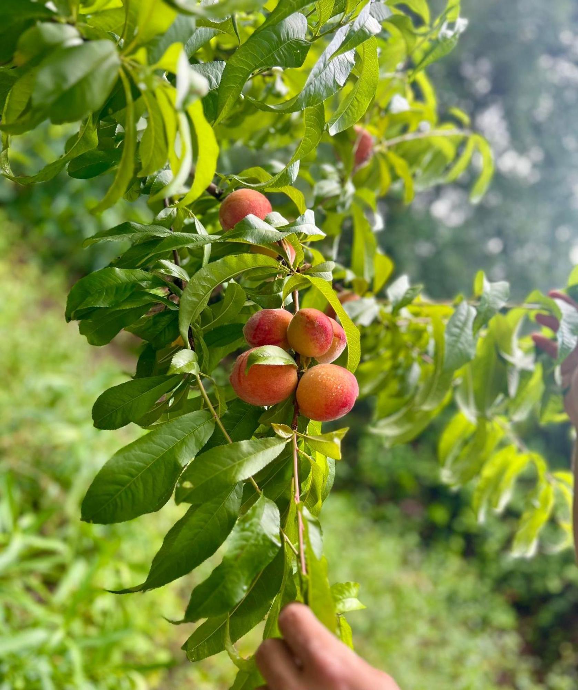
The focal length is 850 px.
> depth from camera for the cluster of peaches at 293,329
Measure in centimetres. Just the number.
69.1
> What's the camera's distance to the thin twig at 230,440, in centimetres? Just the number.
67.3
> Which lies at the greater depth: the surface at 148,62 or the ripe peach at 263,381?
ripe peach at 263,381
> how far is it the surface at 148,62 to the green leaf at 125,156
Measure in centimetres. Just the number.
6.0
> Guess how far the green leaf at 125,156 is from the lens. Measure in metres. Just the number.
0.552
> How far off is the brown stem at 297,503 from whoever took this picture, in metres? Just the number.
0.614
